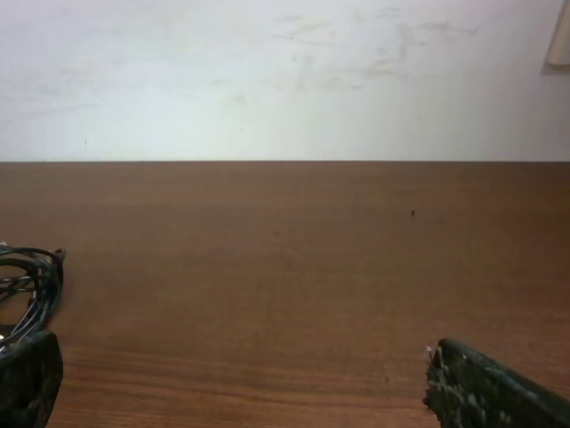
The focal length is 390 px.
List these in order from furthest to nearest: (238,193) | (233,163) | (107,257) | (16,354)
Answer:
1. (233,163)
2. (238,193)
3. (107,257)
4. (16,354)

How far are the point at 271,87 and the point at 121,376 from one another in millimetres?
439

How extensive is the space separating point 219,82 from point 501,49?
39.1 centimetres

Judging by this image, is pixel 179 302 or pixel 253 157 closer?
pixel 179 302

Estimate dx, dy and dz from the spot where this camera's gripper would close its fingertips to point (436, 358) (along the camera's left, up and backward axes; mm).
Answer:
(-46, -1, -4)

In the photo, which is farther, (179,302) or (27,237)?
(27,237)

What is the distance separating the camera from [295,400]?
0.871 ft

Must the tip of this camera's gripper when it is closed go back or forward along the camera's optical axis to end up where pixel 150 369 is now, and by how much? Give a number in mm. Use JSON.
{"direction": "forward", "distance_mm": 188}

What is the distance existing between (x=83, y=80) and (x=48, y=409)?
23.59 inches

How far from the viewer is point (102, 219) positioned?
0.469 meters

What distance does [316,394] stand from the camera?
0.888 ft

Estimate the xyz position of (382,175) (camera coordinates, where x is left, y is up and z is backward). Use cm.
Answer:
(-14.2, 5.7, -58.1)

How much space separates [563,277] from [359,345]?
220 mm

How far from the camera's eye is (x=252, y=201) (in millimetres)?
511

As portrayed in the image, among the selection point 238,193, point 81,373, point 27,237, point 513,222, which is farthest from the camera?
point 238,193

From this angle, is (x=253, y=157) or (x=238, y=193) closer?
(x=238, y=193)

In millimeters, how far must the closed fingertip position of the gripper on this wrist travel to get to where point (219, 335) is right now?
231

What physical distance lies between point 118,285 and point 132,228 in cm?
10.4

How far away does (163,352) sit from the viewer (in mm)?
296

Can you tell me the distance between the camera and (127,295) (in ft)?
1.153

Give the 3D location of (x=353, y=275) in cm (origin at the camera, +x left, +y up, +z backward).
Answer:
(-6.5, -5.9, -38.2)

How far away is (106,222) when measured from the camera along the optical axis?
0.461 metres

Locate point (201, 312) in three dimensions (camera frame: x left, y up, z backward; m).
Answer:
(0.074, -0.087, -0.335)

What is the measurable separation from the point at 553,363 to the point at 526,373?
25 mm

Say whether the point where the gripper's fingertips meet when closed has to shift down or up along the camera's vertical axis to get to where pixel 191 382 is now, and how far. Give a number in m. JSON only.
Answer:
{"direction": "down", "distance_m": 0.087}

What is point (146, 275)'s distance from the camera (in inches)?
14.81

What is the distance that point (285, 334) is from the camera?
1.034ft
